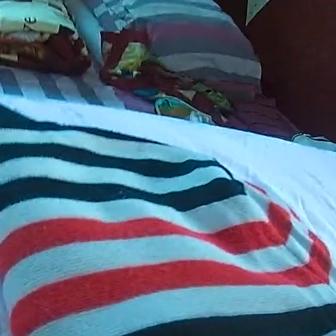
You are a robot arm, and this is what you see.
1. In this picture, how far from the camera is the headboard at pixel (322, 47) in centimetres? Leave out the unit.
147.7
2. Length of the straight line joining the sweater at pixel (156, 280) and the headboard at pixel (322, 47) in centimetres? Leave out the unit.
148.8
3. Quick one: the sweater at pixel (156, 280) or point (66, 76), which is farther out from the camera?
point (66, 76)
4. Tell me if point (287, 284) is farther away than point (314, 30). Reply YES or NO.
NO
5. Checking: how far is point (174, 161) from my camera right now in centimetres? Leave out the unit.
31.1
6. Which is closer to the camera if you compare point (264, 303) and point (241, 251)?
point (264, 303)
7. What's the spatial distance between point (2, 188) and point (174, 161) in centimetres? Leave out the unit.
12.9
